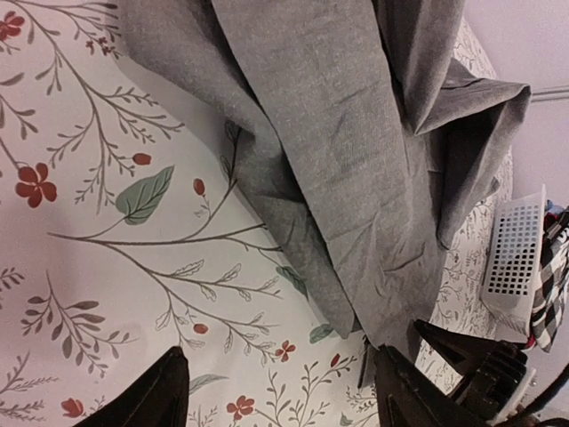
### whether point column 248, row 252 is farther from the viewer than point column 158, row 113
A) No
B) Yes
B

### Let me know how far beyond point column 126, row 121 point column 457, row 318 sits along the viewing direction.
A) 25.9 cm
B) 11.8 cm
A

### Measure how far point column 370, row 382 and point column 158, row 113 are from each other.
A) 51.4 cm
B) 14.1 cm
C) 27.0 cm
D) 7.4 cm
C

